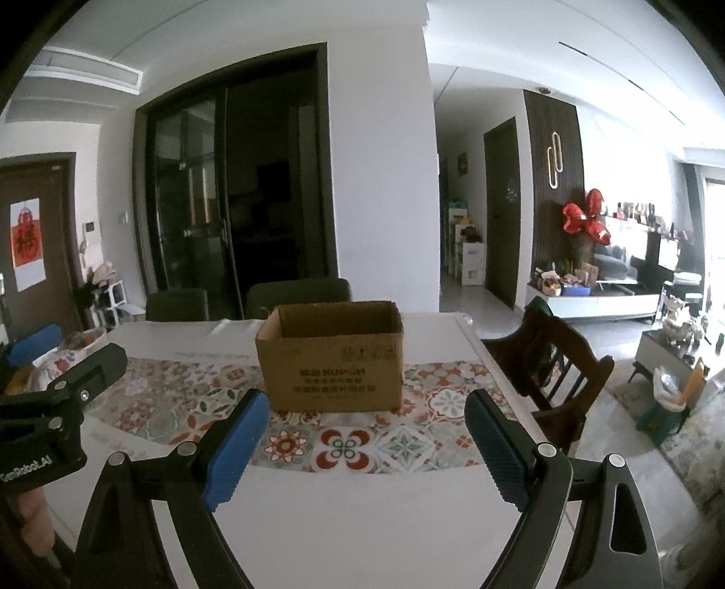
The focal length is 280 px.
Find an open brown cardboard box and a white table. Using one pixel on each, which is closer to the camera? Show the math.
Open brown cardboard box: at (333, 358), depth ≈ 41.3 cm
White table: at (363, 521), depth ≈ 26.2 cm
Comparison: 26.2 < 41.3
Closer to the camera: white table
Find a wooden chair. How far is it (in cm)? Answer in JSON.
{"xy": [558, 363], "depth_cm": 58.3}
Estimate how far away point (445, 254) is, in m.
3.940
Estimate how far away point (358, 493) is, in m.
0.304
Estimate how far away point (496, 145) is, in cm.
261.5
